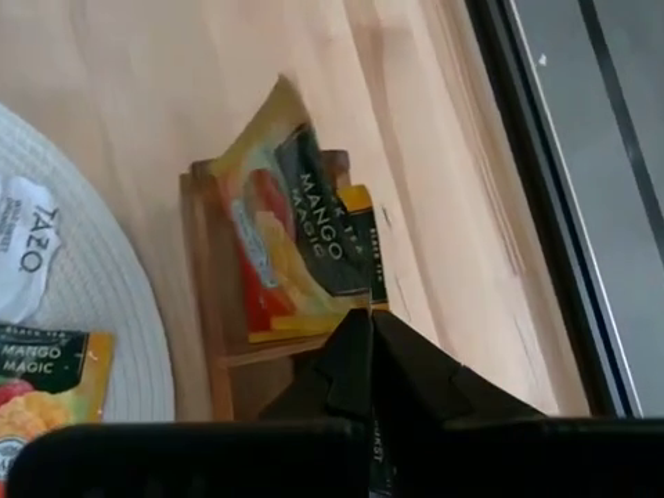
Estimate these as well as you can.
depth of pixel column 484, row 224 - 12 inches.
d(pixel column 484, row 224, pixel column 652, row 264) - 64 inches.
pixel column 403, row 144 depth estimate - 11 inches.
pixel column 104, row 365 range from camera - 8 inches.
